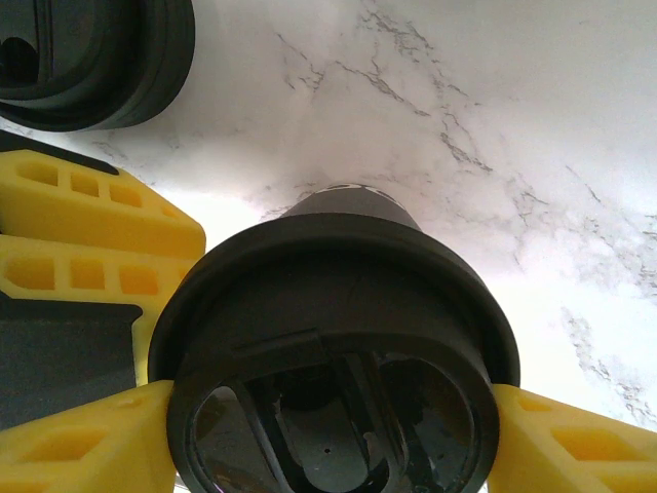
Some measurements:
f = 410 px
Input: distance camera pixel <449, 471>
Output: approximately 8.4 centimeters
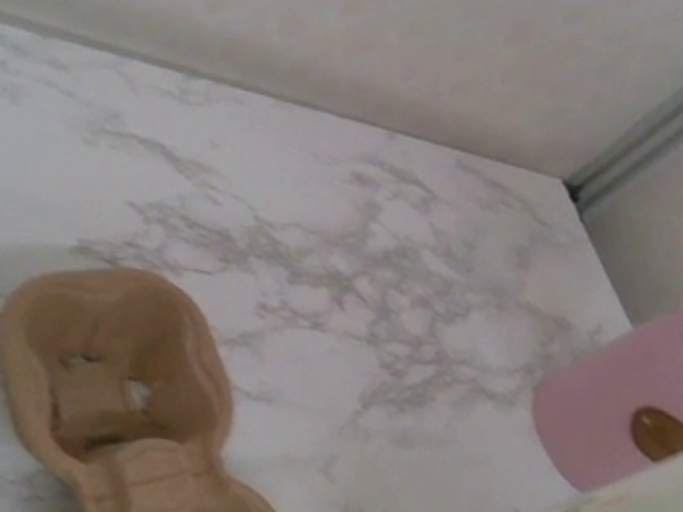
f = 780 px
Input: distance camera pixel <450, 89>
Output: approximately 71.0 centimeters
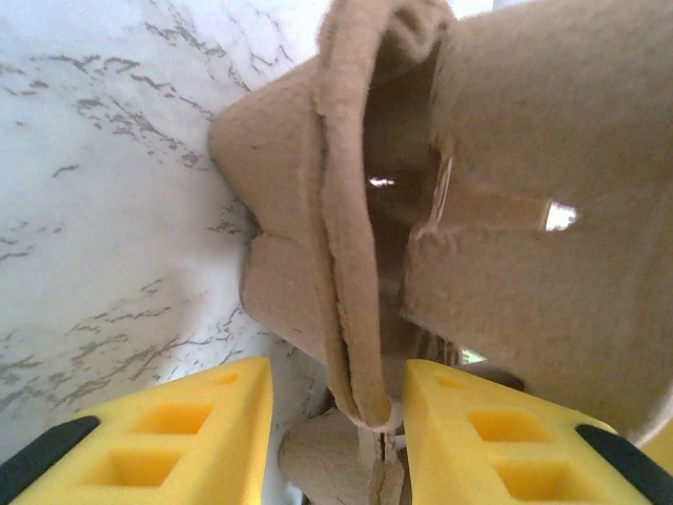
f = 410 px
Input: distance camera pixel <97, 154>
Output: approximately 7.6 centimeters
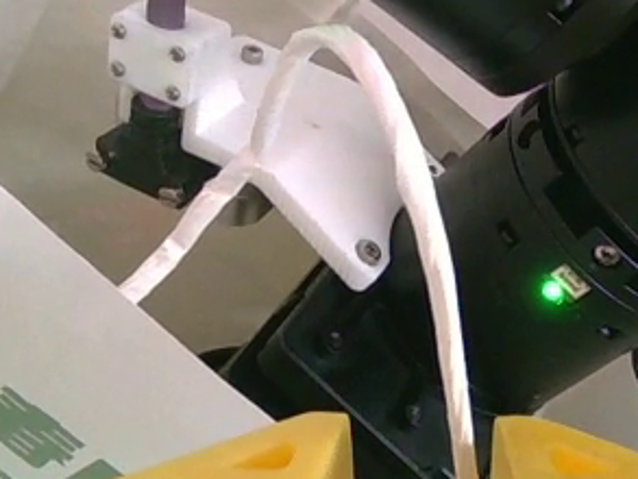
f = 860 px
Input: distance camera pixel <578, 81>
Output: approximately 15.1 centimeters
